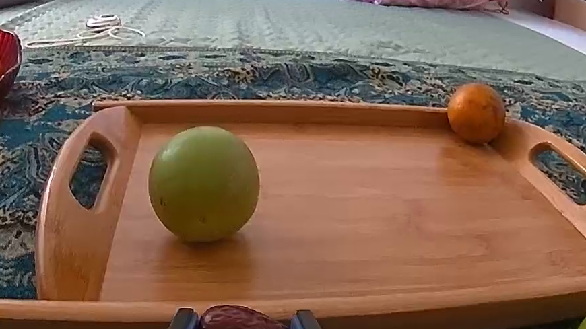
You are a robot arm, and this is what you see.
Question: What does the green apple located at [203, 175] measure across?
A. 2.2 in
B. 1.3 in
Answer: A. 2.2 in

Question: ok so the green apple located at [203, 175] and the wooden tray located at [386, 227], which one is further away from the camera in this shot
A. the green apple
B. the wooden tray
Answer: B. the wooden tray

